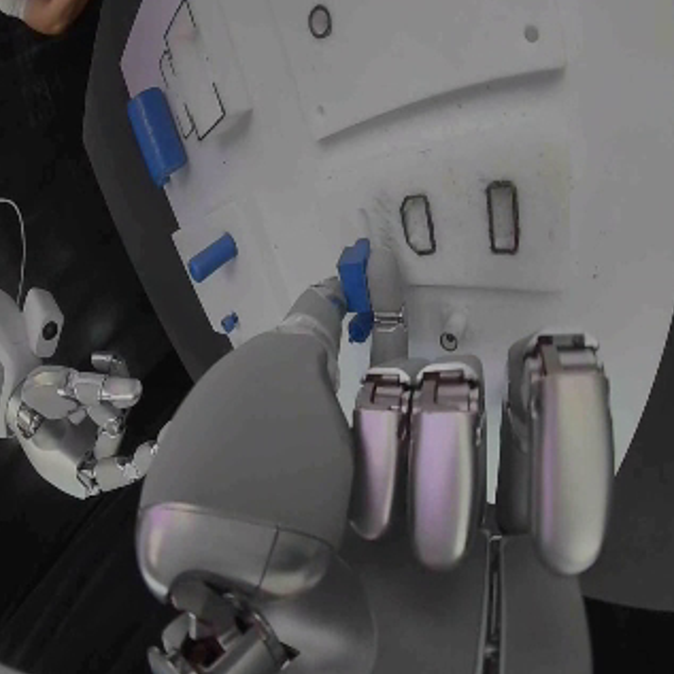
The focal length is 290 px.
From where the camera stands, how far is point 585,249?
0.087 m

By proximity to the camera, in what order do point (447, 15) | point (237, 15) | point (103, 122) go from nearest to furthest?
point (447, 15)
point (237, 15)
point (103, 122)

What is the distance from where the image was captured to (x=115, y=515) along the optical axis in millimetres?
1023

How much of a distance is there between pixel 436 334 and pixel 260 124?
0.142 metres

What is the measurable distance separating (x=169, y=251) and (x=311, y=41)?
325mm

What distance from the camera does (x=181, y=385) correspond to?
4.190 feet

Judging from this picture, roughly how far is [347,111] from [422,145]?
35 millimetres

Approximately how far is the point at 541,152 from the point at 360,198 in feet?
0.261

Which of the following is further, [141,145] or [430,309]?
[141,145]

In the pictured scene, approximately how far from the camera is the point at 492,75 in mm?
74

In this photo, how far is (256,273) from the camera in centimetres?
21.0

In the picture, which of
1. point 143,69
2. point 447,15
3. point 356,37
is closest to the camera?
point 447,15

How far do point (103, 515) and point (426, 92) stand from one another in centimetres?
161.7

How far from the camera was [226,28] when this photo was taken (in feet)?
0.408

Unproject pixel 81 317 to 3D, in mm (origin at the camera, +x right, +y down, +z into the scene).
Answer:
(-910, -51, 800)

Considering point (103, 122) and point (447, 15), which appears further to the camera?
point (103, 122)

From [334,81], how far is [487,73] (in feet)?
0.210

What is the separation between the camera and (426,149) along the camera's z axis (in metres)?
0.102

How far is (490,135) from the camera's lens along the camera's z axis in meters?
0.086

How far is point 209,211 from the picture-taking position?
8.97 inches

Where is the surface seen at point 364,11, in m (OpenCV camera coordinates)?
(0.011, -0.100, 0.084)

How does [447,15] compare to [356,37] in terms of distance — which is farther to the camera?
[356,37]

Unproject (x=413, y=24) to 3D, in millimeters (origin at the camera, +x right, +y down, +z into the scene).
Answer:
(27, -89, 78)
